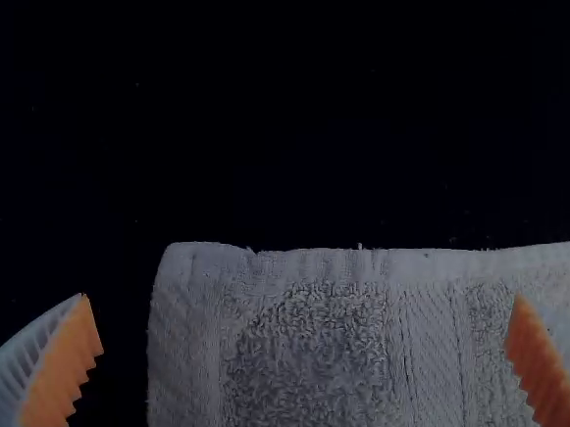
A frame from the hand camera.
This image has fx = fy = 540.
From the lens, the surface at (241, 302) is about 13 centimetres away.
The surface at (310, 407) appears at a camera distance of 13 centimetres.
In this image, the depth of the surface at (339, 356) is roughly 13 centimetres.
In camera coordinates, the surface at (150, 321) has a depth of 12 centimetres.
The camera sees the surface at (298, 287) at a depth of 13 centimetres.
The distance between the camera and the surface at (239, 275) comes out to 13 centimetres.
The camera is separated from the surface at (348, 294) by 14 centimetres.
